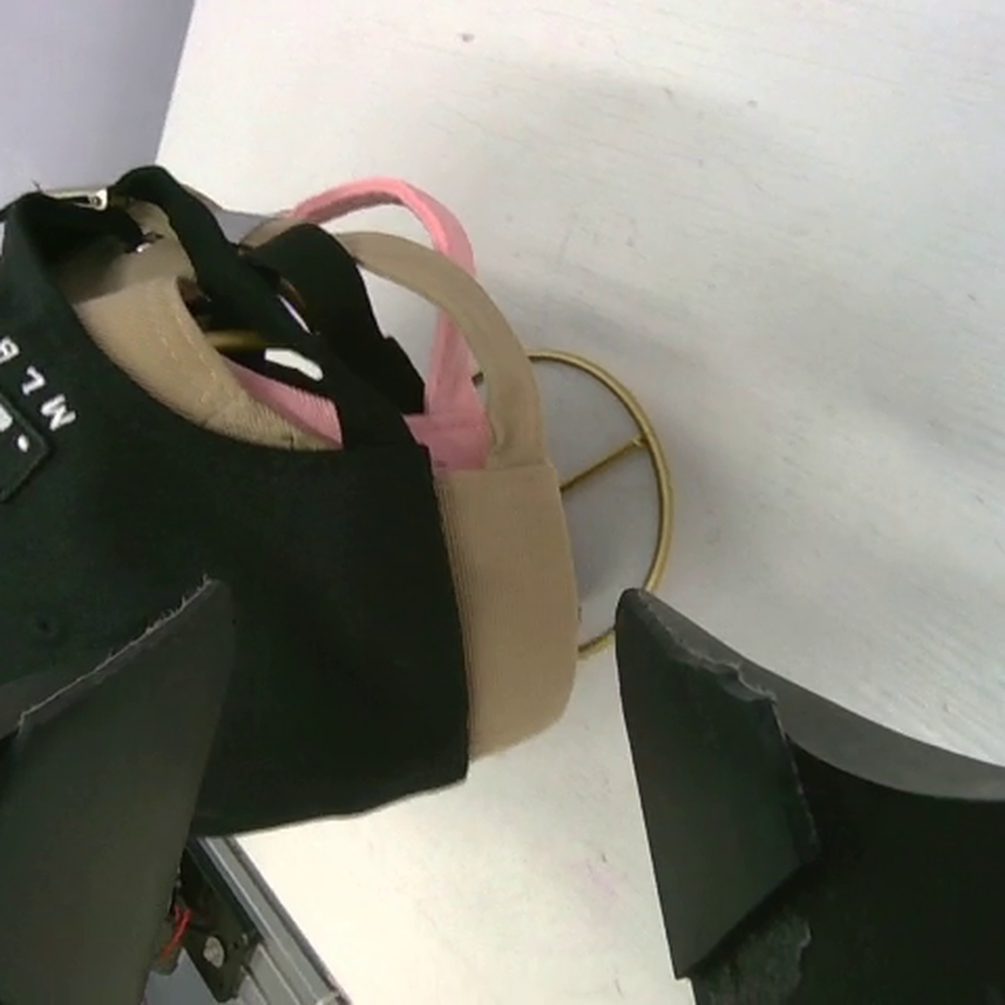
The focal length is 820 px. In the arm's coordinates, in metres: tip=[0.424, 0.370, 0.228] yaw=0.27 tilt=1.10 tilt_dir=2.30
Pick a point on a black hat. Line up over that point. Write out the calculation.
Black hat: pixel (49, 507)
Where the gripper would land: (806, 579)
Gap right in the image ~ -0.085 m
Gap up in the image ~ 0.019 m
Image right, in the arm's axes = (cos(yaw), sin(yaw)) = (cos(0.27), sin(0.27)) = (0.964, 0.267)
Image up, in the arm's axes = (-sin(yaw), cos(yaw)) = (-0.267, 0.964)
Move = gap right * image right + gap up * image up = -0.085 * (0.964, 0.267) + 0.019 * (-0.267, 0.964) = (-0.087, -0.004) m
Target = tip + move = (0.424, 0.370) + (-0.087, -0.004) = (0.337, 0.366) m
Length of the move = sqrt((-0.087)**2 + (-0.004)**2) = 0.087 m
Already lined up (within 0.02 m)? 0.087 >= 0.02, so no
